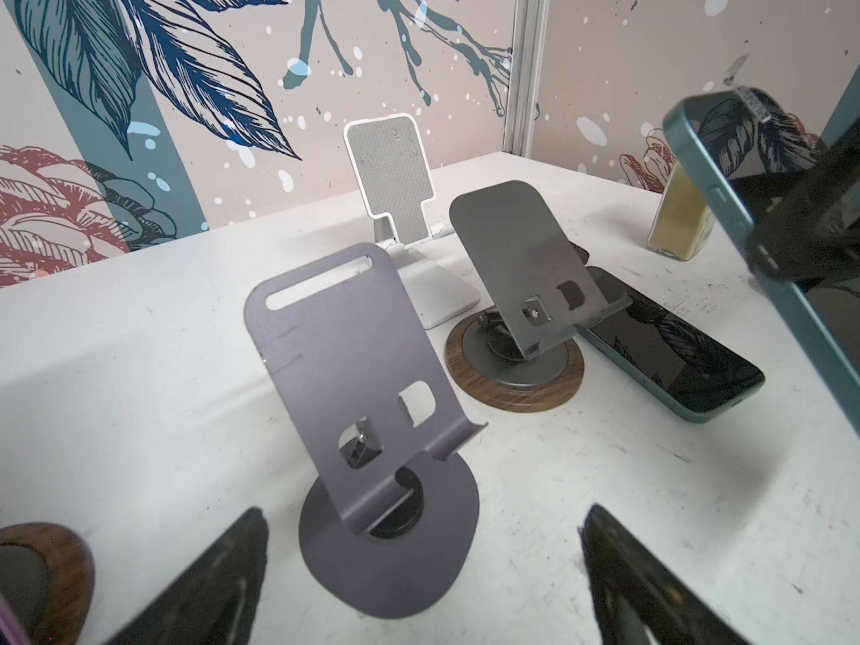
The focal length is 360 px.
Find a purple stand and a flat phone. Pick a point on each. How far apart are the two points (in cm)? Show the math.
Purple stand: pixel (353, 363), depth ≈ 13.3 cm
Flat phone: pixel (672, 345), depth ≈ 25.2 cm
Offset across the image ≈ 19.9 cm
Depth offset = 25.2 - 13.3 = 11.9 cm
Straight-line distance = sqrt(offset across the image^2 + depth offset^2) = sqrt(19.9^2 + 11.9^2) = 23.2 cm
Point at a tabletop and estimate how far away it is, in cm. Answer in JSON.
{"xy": [76, 363], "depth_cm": 26.3}
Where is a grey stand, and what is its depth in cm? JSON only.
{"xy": [516, 262], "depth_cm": 20.8}
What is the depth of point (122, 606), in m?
0.15
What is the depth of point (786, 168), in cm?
12.3
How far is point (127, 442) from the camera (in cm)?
21.0
